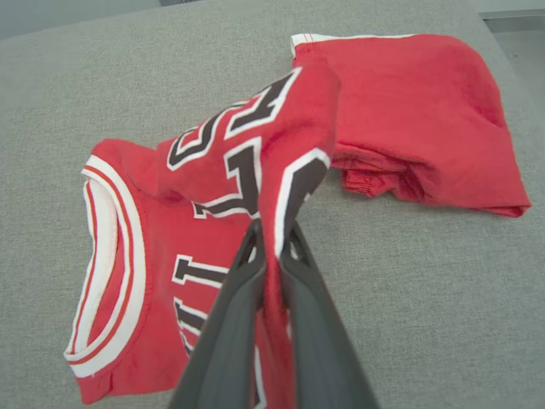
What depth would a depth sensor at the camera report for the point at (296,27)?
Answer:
11.9in
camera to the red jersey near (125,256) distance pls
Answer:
8.4in
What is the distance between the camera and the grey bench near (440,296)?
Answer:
8.1in
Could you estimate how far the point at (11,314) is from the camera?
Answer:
8.1in
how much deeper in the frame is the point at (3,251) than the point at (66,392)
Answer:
1.2in
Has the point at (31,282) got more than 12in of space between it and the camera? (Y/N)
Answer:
N
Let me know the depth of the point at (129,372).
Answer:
7.7in
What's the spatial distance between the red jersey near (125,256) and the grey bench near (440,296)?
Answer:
9.3in
